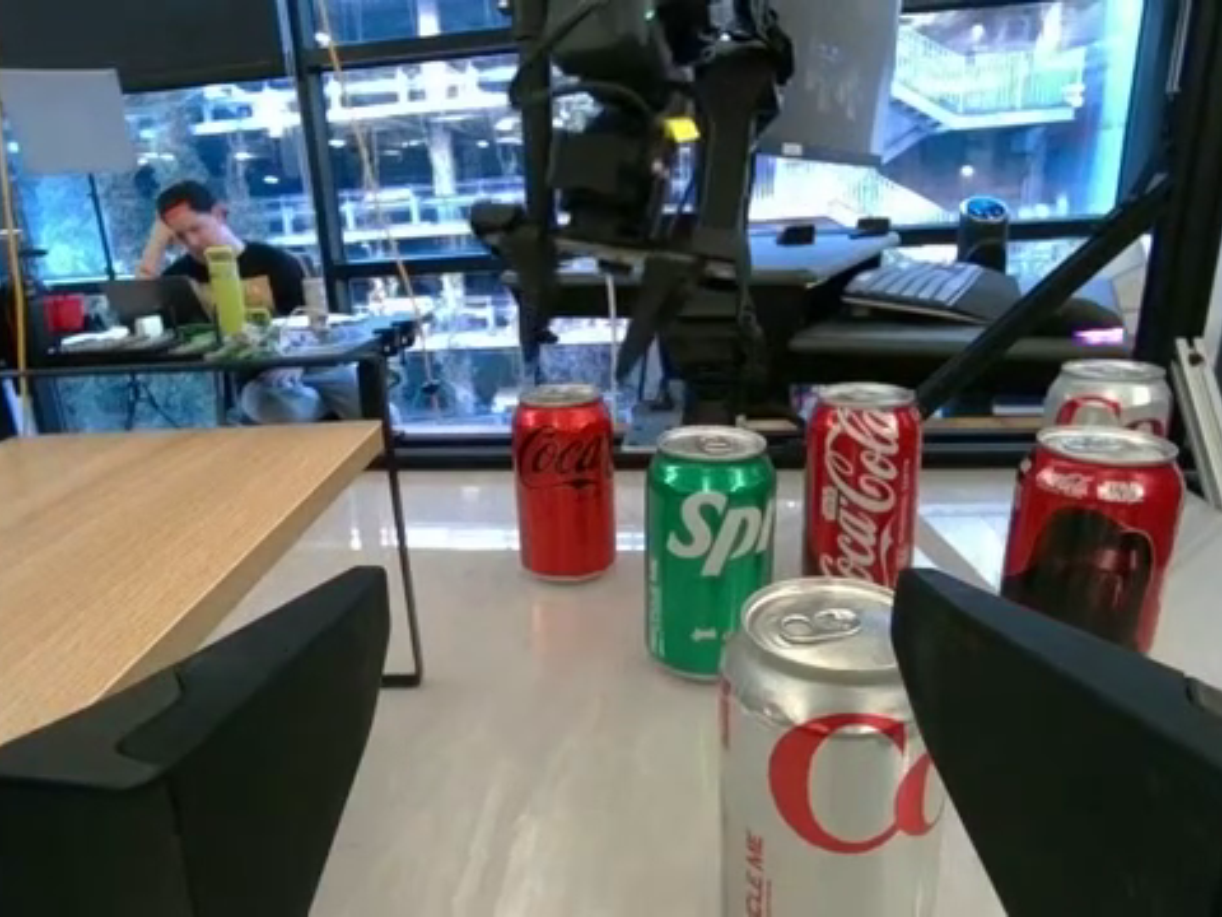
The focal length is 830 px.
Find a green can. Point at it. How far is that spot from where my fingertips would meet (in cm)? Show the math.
Where the fingertips would meet: at (616, 611), depth ≈ 11.0 cm
Green can: at (711, 487), depth ≈ 38.6 cm
Ahead = object depth - fingertip depth = 38.6 - 11.0 = 27.6 cm
Right of the fingertips ≈ 7.0 cm
Down from the fingertips ≈ -0.9 cm
Total distance = √(ahead² + right² + down²) = √(27.6² + 7.0² + (-0.9)²) = 28.5 cm
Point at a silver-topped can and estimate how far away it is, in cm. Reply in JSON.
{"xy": [1111, 393], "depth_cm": 48.6}
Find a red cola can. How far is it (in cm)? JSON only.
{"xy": [1101, 482], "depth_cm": 35.0}
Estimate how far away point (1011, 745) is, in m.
0.080
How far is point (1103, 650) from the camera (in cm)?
7.8
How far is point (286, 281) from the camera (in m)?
2.693
